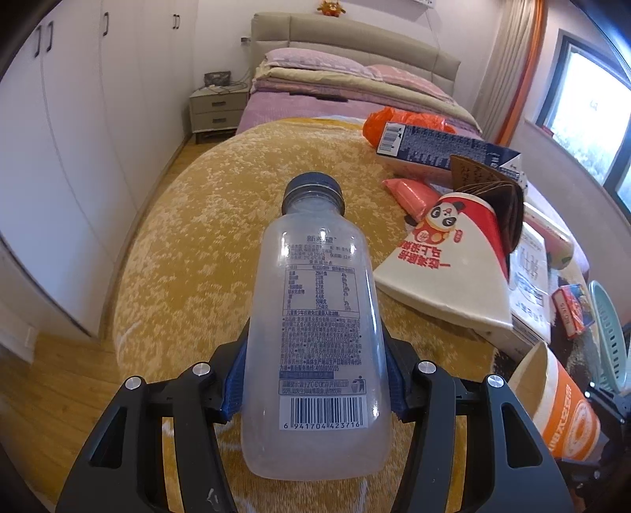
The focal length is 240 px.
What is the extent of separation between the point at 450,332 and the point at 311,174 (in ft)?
0.470

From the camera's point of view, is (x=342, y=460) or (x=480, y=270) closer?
(x=342, y=460)

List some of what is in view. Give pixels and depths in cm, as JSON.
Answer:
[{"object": "bed", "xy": [347, 91], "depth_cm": 118.2}, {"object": "dark blue screw cap", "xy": [314, 192], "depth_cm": 14.5}]

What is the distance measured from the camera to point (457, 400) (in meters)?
0.064

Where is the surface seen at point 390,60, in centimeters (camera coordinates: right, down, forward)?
(62.6, -168.7, 144.5)

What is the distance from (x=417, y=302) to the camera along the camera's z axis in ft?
0.442

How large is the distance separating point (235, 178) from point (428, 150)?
6.84 inches

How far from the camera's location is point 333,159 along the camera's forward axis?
0.241 metres

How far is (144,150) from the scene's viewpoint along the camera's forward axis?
3.331 feet

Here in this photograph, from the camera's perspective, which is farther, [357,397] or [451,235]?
[451,235]

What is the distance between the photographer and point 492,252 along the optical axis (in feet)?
0.392

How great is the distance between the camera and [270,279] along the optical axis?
0.337 feet

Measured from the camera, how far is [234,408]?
7.0 centimetres

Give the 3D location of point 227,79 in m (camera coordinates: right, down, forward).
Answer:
(-0.755, -1.545, 1.536)

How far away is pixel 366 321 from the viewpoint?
0.093 metres

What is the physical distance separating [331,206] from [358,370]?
0.307ft

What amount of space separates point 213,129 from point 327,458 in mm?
2098

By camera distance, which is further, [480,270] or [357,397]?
[480,270]
